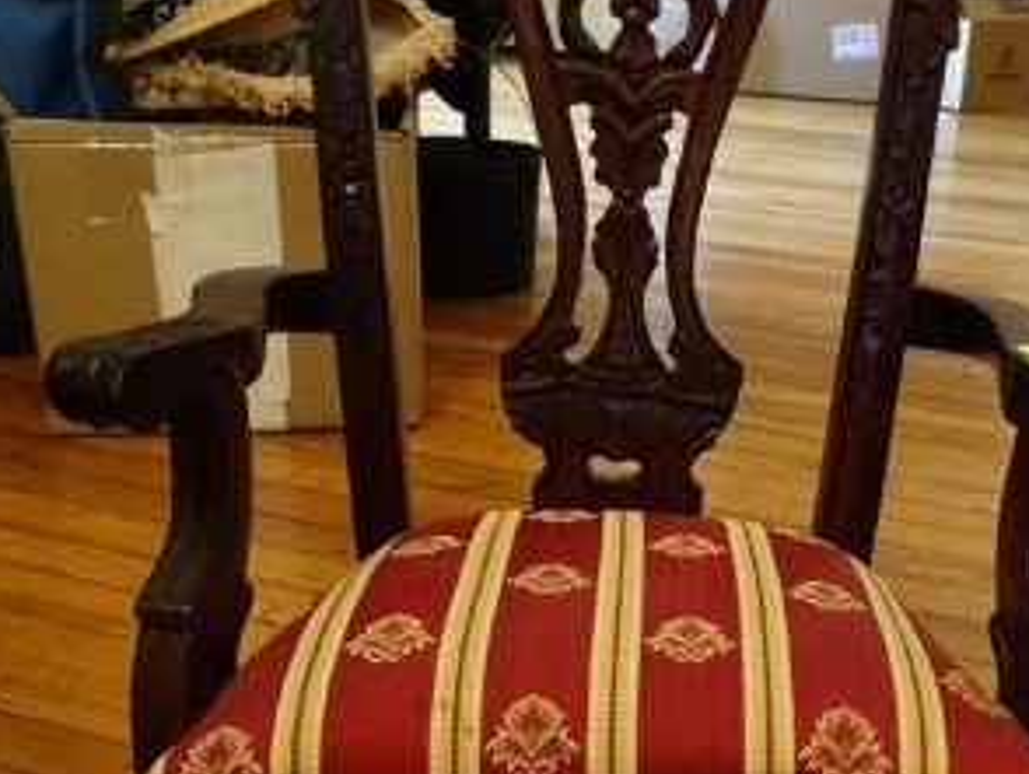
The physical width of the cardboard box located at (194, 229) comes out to 0.35 m.
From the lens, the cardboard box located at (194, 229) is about 2.03 m away.
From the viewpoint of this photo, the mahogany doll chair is 1.14 m away.
